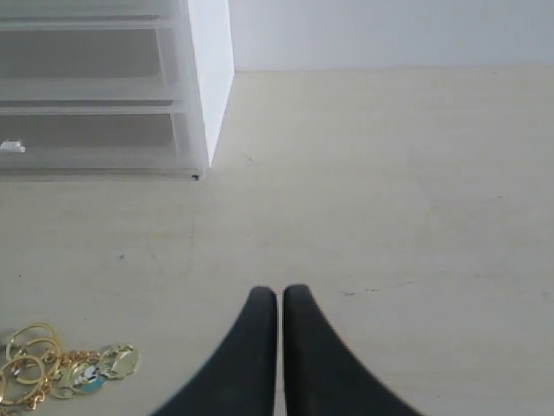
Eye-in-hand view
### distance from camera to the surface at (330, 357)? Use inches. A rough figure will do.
3 in

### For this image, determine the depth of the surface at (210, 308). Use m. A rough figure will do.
0.35 m

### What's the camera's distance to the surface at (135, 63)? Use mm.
414 mm

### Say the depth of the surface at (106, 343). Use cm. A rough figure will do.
33 cm

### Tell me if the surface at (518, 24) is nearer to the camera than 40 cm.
no

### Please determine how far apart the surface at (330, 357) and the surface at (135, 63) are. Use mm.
382 mm

